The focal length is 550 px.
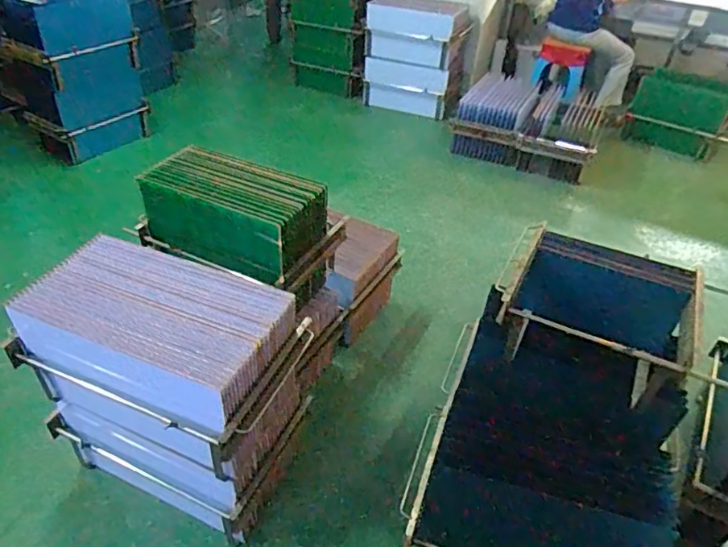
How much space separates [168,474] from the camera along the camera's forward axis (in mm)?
1600

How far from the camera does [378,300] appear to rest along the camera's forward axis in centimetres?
225.5

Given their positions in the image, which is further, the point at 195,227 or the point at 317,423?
the point at 317,423

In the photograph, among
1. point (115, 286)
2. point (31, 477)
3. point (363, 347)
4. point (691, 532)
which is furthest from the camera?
point (363, 347)

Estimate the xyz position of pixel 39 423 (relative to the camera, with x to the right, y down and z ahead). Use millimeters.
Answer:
(-1173, 541, 1888)

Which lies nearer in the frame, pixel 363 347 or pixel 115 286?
pixel 115 286

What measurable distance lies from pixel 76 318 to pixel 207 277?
33.5 centimetres

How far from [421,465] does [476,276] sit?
4.436 ft

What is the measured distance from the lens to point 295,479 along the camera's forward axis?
1800 millimetres

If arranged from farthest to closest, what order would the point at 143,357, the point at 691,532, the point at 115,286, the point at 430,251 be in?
1. the point at 430,251
2. the point at 691,532
3. the point at 115,286
4. the point at 143,357

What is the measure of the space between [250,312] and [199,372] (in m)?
0.23

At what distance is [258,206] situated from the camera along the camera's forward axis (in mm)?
1658

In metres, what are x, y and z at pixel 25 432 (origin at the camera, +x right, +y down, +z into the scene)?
(-1.201, 0.563, 1.851)

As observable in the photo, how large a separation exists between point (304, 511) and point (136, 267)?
2.989ft

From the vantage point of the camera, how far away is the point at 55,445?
1.81m

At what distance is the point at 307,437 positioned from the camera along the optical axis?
77.73 inches

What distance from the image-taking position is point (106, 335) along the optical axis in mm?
1253

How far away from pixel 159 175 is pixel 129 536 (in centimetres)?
110.9

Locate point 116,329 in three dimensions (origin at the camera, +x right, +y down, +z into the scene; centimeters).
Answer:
(-58.7, 13.4, 125.9)

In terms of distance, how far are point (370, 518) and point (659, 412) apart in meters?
0.89

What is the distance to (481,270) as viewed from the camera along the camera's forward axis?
2.83m

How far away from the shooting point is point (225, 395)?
1.17 metres

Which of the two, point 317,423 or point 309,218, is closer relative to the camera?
point 309,218
